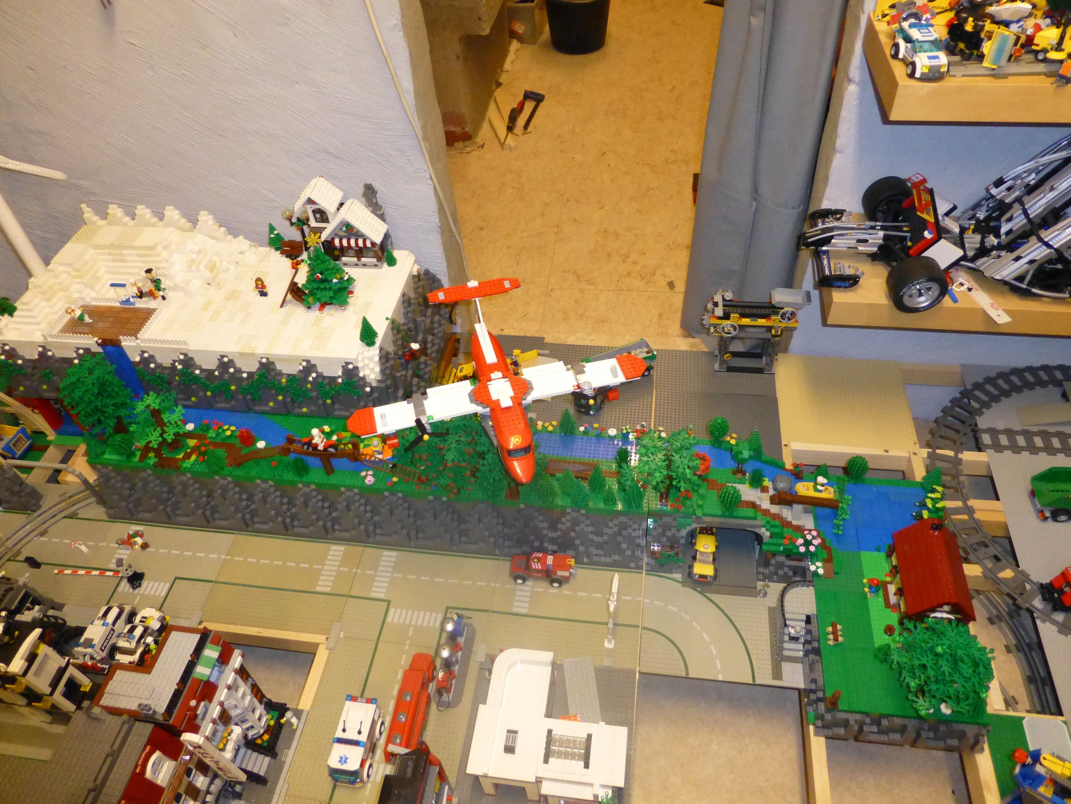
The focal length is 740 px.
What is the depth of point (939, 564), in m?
1.119
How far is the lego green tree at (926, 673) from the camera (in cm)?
103.7
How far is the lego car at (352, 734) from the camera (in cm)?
111.4
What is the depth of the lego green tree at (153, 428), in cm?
132.2
